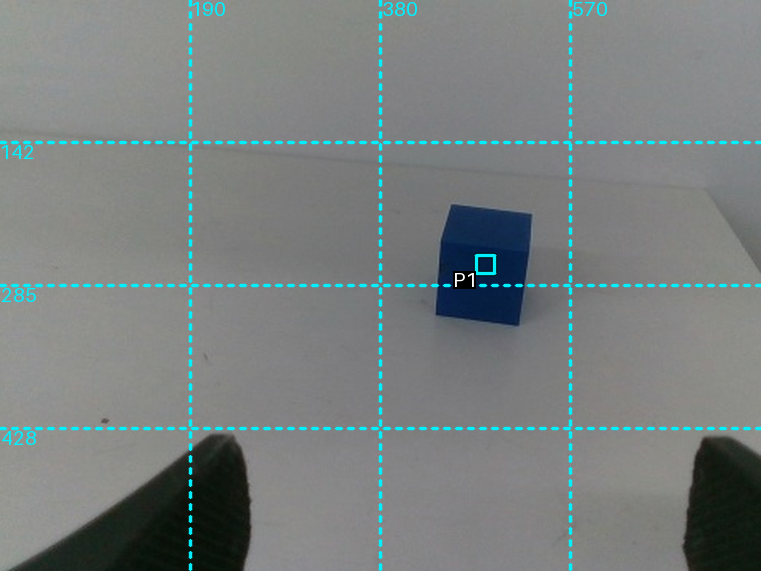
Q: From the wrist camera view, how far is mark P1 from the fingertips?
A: Measured from the fingertips, mark P1 is 12.1in away.
